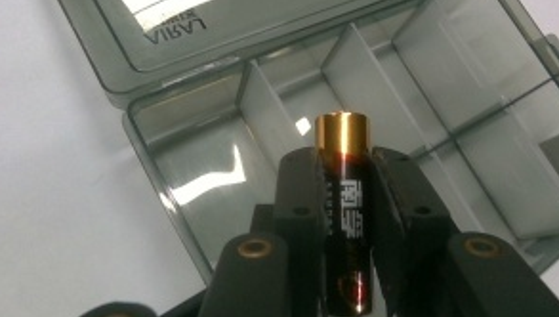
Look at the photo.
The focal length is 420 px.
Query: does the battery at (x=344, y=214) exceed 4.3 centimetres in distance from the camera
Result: Yes.
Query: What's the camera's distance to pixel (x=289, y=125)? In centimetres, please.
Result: Its depth is about 15 centimetres.
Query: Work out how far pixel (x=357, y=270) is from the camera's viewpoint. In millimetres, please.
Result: 91 millimetres, roughly.
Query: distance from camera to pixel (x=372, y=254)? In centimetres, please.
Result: It's about 9 centimetres away.
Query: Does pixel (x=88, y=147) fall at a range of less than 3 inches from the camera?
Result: No.
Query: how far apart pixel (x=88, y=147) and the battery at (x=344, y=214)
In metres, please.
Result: Around 0.12 metres, point to point.
